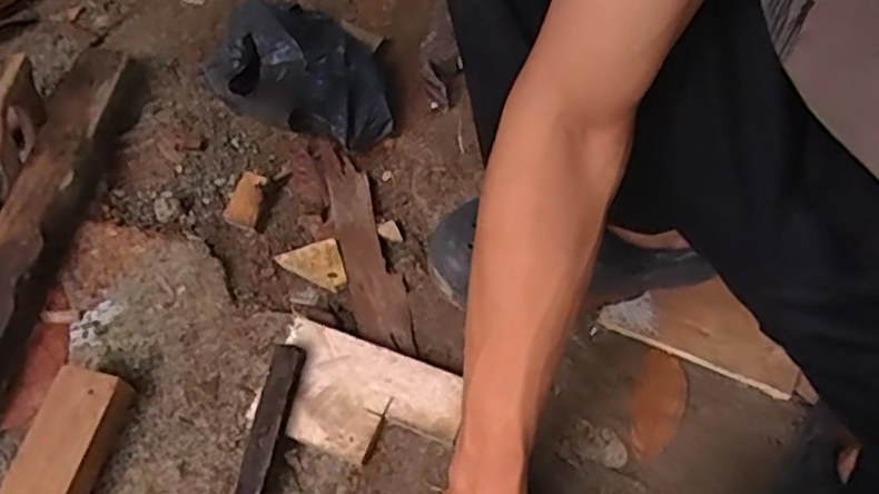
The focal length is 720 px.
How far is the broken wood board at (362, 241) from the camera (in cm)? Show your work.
Edges: (335, 149), (389, 347)
True size: about 20.9 cm
Apparent size = sqrt((389 - 335)^2 + (347 - 149)^2) = 205 px
Depth = focal length * true size / apparent size = 720 * 20.9 / 205 = 73.4 cm
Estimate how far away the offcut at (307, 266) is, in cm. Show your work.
Edges: (275, 262), (336, 241)
True size: about 6.4 cm
Apparent size = sqrt((336 - 275)^2 + (262 - 241)^2) = 65 px
Depth = focal length * true size / apparent size = 720 * 6.4 / 65 = 70.9 cm
